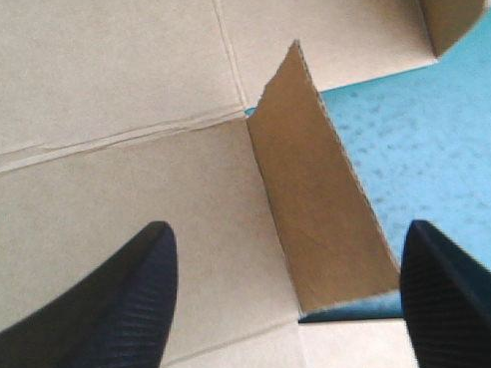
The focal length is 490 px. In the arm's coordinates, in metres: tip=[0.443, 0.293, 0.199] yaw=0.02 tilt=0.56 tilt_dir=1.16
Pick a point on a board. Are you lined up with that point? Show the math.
Board: at (83, 30)
Spot straight below the gripper: (222, 226)
Offset right in the picture ~ -0.065 m
Offset up in the picture ~ 0.087 m
Picture right, in the arm's axes = (cos(yaw), sin(yaw)) = (cos(0.02), sin(0.02)) = (1.000, 0.020)
Picture up, in the arm's axes = (-sin(yaw), cos(yaw)) = (-0.020, 1.000)
Move = offset right * picture right + offset up * picture up = -0.065 * (1.000, 0.020) + 0.087 * (-0.020, 1.000) = (-0.067, 0.086) m
Goal = tip + move = (0.443, 0.293) + (-0.067, 0.086) = (0.376, 0.379) m
Length of the move = sqrt((-0.067)**2 + 0.086**2) = 0.109 m
Lined up (within 0.02 m)? 0.109 >= 0.02, so no
